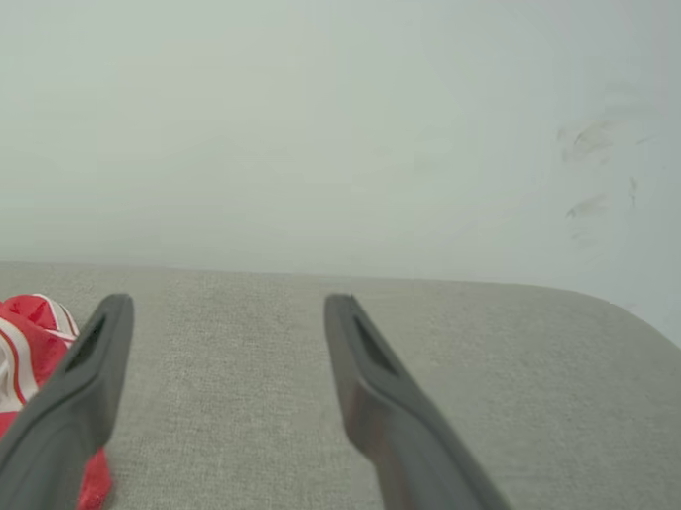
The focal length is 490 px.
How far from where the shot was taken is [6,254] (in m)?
0.60

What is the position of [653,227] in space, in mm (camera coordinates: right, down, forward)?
(391, -34, 716)

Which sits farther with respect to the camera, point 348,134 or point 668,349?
point 348,134

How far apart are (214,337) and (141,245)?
32.3 centimetres

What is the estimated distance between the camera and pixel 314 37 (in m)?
0.56

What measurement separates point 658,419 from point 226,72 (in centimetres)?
50.4

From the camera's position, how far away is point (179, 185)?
1.961 feet

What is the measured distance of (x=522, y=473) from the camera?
0.30 metres

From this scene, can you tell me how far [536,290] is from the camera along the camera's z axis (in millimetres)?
553

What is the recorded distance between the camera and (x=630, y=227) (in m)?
0.71

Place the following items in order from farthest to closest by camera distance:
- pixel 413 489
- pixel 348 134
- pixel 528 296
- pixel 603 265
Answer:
1. pixel 603 265
2. pixel 348 134
3. pixel 528 296
4. pixel 413 489

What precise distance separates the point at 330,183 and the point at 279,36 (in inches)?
7.16

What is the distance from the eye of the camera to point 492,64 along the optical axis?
601 mm

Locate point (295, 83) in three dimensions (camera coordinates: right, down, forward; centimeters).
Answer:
(-5.2, -19.8, 57.2)

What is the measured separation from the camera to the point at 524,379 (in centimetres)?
38.0

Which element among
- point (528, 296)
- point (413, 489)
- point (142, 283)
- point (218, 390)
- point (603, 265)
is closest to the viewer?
point (413, 489)

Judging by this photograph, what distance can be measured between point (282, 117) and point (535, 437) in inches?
16.67

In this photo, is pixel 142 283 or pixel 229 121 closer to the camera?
pixel 142 283

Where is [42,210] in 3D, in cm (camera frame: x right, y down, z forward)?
(-39.5, -6.3, 58.2)

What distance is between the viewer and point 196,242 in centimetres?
63.4

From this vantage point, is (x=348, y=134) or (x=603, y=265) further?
(x=603, y=265)

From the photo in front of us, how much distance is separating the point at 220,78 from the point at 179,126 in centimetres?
7.4

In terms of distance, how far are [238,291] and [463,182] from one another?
1.128 ft
